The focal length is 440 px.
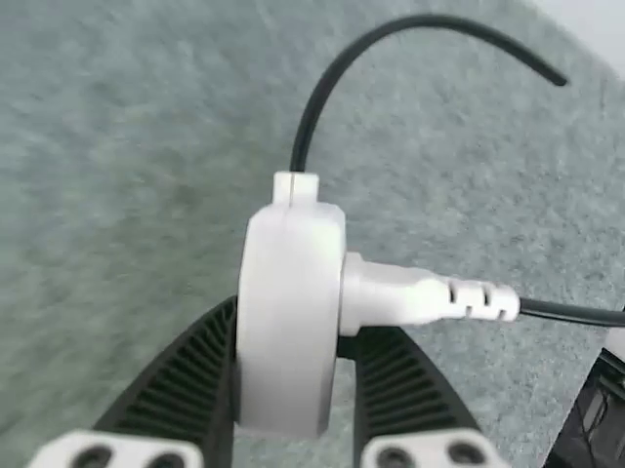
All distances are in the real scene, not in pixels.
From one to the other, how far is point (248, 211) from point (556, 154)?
19.0cm

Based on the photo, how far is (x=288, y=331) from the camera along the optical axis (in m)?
0.10

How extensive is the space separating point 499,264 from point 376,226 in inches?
2.87

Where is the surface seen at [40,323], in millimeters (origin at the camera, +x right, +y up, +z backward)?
(-128, -40, -200)

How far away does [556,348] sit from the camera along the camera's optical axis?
241 millimetres

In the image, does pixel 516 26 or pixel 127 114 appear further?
pixel 516 26

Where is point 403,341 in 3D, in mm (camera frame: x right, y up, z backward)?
(19, -25, -104)

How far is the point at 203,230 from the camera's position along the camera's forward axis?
223 mm

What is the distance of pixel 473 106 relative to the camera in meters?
0.27

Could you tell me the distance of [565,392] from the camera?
237 mm

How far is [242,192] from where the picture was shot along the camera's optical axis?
9.11 inches

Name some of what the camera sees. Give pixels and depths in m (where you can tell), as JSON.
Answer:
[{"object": "short black cable", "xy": [389, 27]}, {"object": "white outlet socket", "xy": [290, 301], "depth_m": 0.104}, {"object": "white plug", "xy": [430, 295]}]

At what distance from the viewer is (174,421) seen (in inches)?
3.18

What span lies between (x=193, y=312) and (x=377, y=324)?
0.13m

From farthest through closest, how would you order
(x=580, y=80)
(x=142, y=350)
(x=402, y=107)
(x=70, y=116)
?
(x=580, y=80) > (x=402, y=107) > (x=70, y=116) > (x=142, y=350)

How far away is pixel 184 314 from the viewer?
212 mm

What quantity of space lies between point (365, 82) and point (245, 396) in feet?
0.68

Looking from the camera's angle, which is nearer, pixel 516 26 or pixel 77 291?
pixel 77 291
